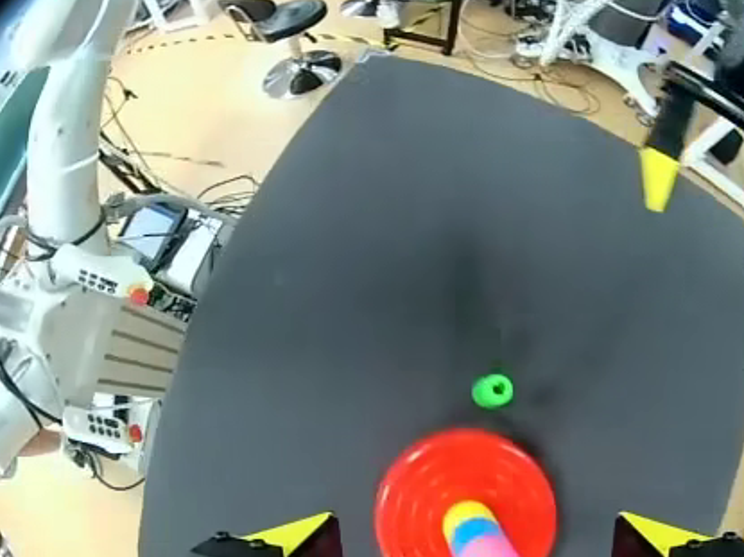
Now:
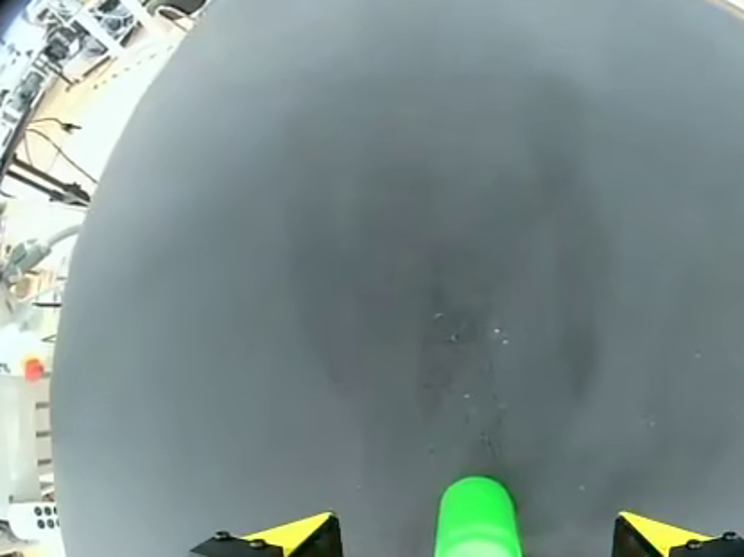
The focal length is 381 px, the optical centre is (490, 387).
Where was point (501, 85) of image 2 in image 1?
[522, 220]
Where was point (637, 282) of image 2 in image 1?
[563, 314]
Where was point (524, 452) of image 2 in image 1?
[513, 372]
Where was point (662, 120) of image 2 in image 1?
[589, 245]
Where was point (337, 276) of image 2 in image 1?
[447, 292]
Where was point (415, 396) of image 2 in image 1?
[474, 344]
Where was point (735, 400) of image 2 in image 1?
[603, 367]
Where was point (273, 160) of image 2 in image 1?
[416, 229]
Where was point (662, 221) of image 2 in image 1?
[578, 291]
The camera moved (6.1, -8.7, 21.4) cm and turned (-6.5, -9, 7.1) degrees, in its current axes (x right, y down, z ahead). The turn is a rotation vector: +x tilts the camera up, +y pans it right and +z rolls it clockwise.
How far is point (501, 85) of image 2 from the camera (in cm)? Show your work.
Same point in image 1: (522, 220)
Lens distortion: too large to triangulate
Depth ≈ 13.6 cm
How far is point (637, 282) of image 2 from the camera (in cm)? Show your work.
Same point in image 1: (563, 314)
Lens distortion: too large to triangulate
Depth ≈ 14.0 cm
